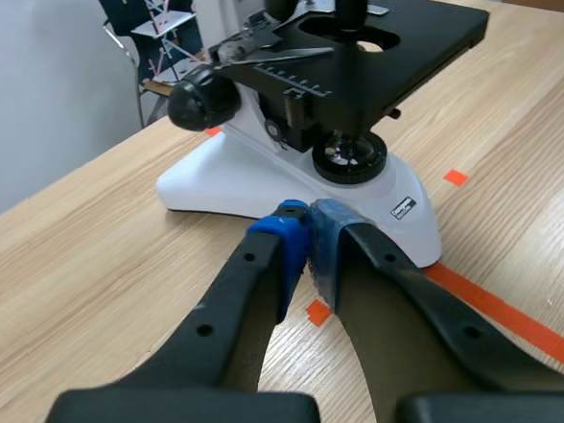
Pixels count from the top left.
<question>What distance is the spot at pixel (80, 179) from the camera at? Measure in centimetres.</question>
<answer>49.4 cm</answer>
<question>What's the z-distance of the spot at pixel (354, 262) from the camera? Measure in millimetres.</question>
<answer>101 mm</answer>
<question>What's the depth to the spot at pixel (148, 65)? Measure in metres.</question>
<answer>1.278 m</answer>
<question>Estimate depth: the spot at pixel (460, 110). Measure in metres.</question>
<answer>0.480 m</answer>
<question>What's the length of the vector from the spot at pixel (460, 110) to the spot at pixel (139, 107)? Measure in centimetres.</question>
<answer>121.0 cm</answer>
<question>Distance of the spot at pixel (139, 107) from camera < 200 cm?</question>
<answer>yes</answer>
